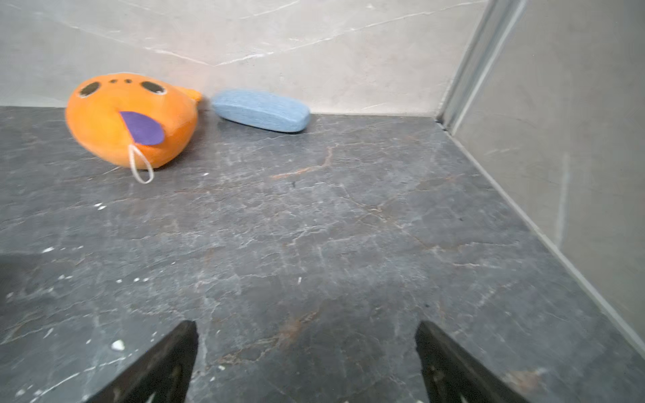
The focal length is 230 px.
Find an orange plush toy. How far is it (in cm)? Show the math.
Pixel: (128, 115)
Edge pixels: (104, 159), (153, 79)
Apparent size = √((153 − 104)² + (159 − 79)²) = 94 px
True size ≈ 9.2 cm
Depth = focal length × true size / apparent size = 230 × 9.2 / 94 = 22.5 cm
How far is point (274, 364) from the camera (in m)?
0.152
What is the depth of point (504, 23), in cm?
32.5
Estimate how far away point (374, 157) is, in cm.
31.6
